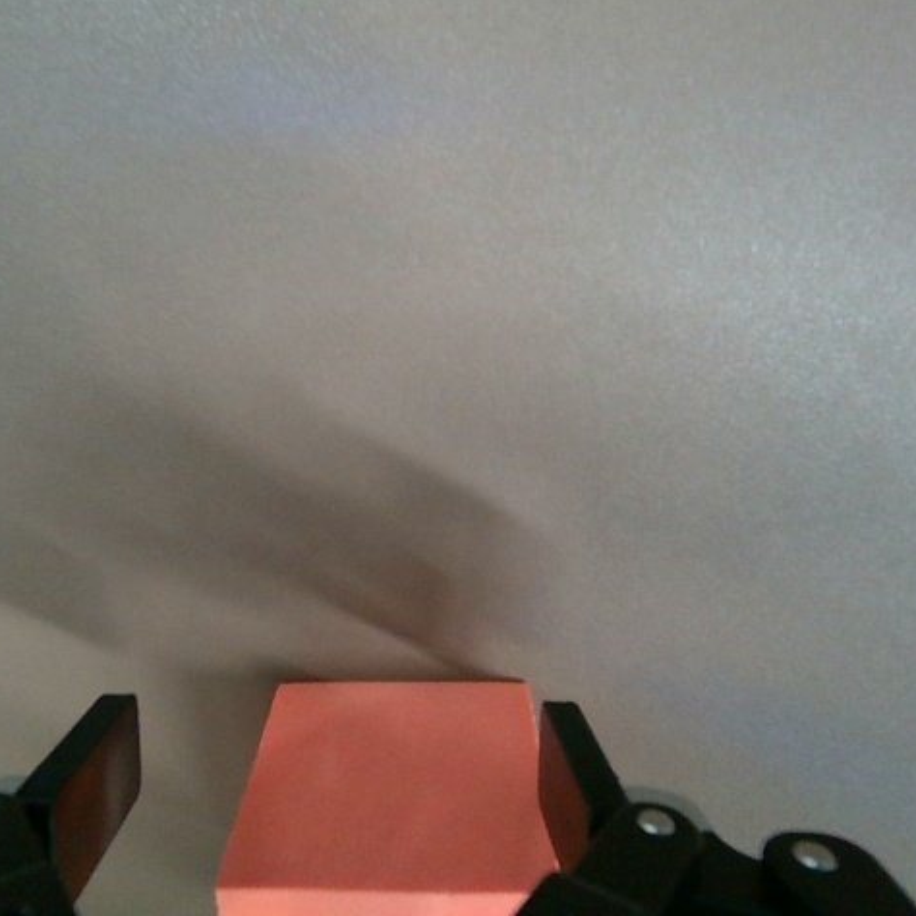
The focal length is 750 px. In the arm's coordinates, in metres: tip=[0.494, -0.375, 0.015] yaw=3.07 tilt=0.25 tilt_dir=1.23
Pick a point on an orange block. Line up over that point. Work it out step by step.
Orange block: pixel (400, 799)
Spot straight below the gripper: (339, 743)
Error right in the image ≈ 0.014 m
Error up in the image ≈ 0.000 m
Image right, in the arm's axes = (cos(yaw), sin(yaw)) = (cos(3.07), sin(3.07)) = (-0.997, 0.072)
Image up, in the arm's axes = (-sin(yaw), cos(yaw)) = (-0.072, -0.997)
Move = error right × image right + error up × image up = 0.014 × (-0.997, 0.072) + 0.000 × (-0.072, -0.997) = (-0.014, 0.001) m
Target = tip + move = (0.494, -0.375) + (-0.014, 0.001) = (0.480, -0.374) m
Length of the move = √((-0.014)² + 0.001²) = 0.014 m
Lined up to begin with (within 0.02 m)? 0.014 < 0.02, so yes
